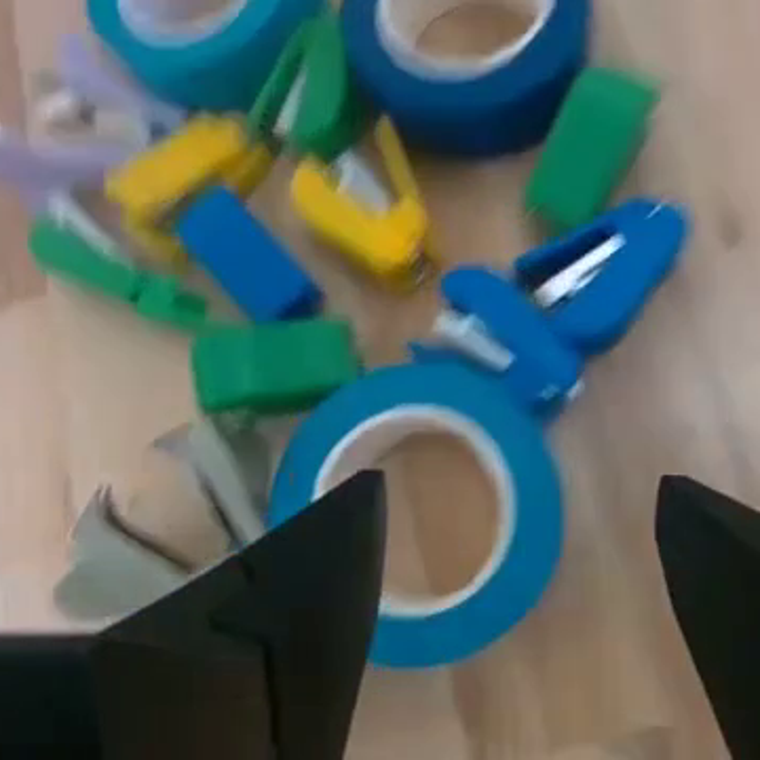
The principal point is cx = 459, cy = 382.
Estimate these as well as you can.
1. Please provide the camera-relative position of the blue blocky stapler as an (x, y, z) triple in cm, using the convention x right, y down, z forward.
(-5.1, -3.1, 16.6)
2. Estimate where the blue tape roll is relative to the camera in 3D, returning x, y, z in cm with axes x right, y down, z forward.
(-1.0, 3.0, 16.5)
